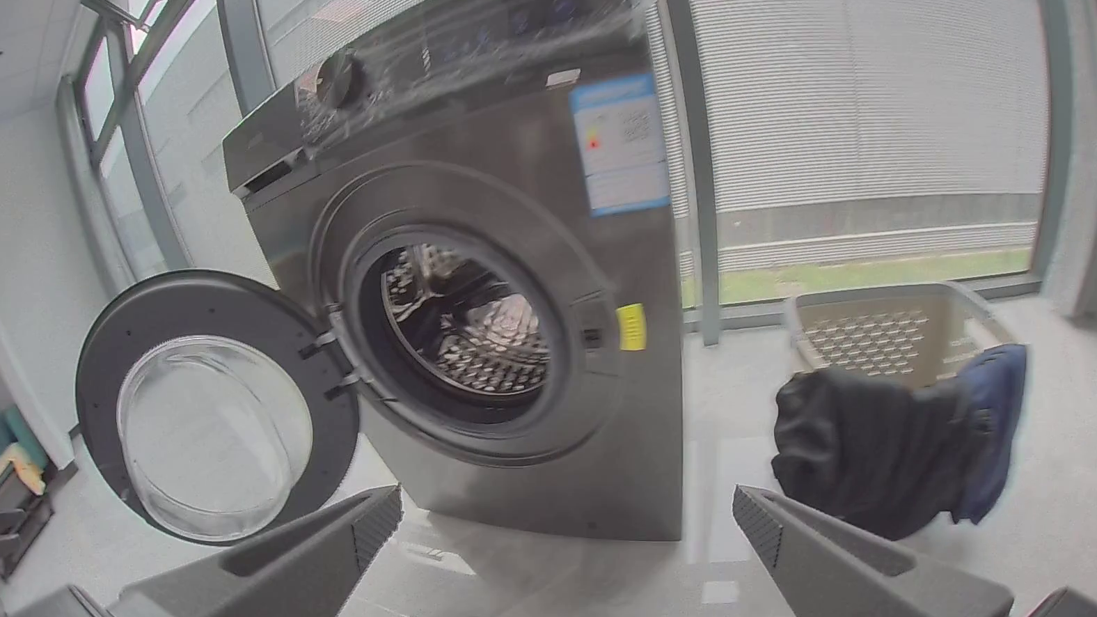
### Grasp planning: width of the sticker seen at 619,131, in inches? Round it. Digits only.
3

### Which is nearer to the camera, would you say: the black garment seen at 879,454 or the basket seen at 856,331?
black garment

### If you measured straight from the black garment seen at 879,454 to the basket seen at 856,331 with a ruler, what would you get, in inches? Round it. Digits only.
12

